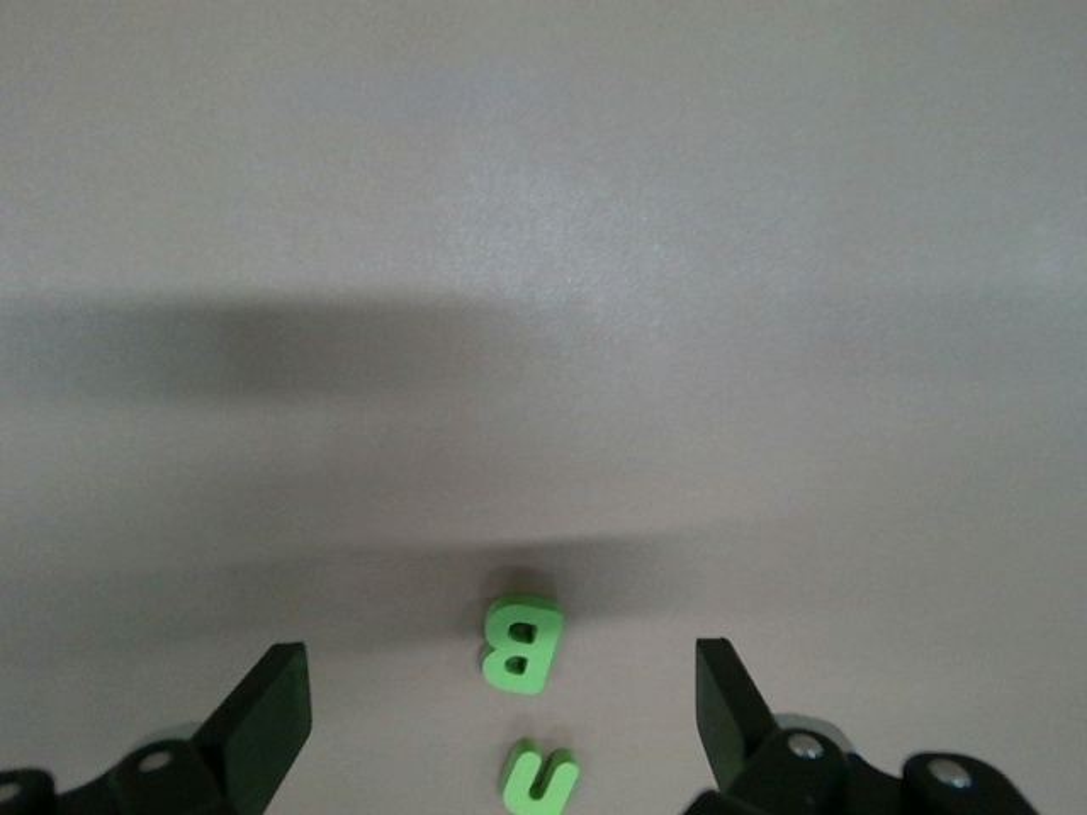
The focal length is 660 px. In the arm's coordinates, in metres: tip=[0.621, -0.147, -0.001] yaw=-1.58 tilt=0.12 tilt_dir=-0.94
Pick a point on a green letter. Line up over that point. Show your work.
Green letter: pixel (522, 629)
Going straight down, the gripper lands at: (503, 640)
Offset right in the image ≈ 0.006 m
Offset up in the image ≈ 0.001 m
Image right, in the arm's axes = (cos(yaw), sin(yaw)) = (cos(-1.58), sin(-1.58)) = (-0.009, -1.000)
Image up, in the arm's axes = (-sin(yaw), cos(yaw)) = (1.000, -0.009)
Move = offset right × image right + offset up × image up = 0.006 × (-0.009, -1.000) + 0.001 × (1.000, -0.009) = (0.001, -0.006) m
Target = tip + move = (0.621, -0.147) + (0.001, -0.006) = (0.622, -0.153) m
Distance to move = √(0.001² + (-0.006)²) = 0.006 m
Lined up before the move (within 0.02 m)? 0.006 < 0.02, so yes
